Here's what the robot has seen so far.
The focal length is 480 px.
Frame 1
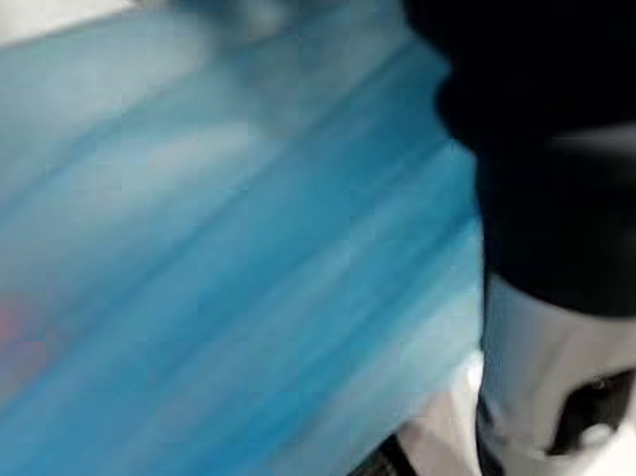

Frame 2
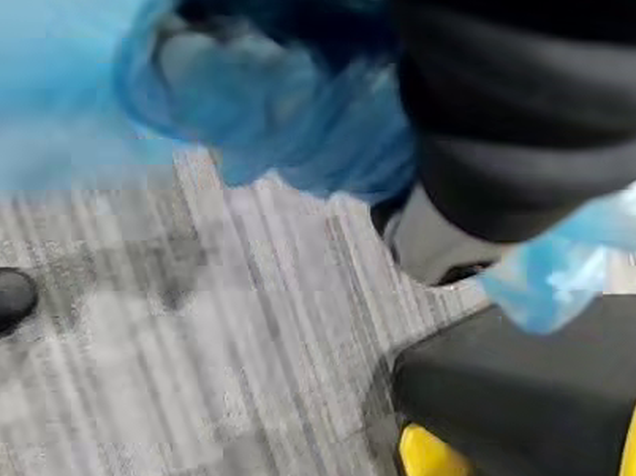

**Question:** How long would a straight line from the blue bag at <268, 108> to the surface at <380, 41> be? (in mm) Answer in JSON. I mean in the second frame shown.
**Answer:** {"answer_mm": 23}

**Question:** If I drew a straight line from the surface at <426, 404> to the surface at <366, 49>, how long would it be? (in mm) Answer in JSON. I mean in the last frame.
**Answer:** {"answer_mm": 567}

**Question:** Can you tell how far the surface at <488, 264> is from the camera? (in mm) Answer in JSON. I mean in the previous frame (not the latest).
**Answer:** {"answer_mm": 67}

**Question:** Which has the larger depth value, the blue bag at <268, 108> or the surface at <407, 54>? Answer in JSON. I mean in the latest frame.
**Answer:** {"answer": "blue bag at <268, 108>"}

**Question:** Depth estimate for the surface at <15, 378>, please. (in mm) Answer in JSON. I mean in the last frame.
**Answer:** {"answer_mm": 549}

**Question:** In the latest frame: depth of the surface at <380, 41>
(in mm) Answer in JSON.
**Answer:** {"answer_mm": 81}

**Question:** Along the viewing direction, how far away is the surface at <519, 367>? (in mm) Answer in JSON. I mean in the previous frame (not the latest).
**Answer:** {"answer_mm": 69}

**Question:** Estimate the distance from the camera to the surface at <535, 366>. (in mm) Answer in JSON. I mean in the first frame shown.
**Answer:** {"answer_mm": 67}

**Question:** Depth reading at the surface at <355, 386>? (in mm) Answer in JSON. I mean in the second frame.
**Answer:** {"answer_mm": 656}

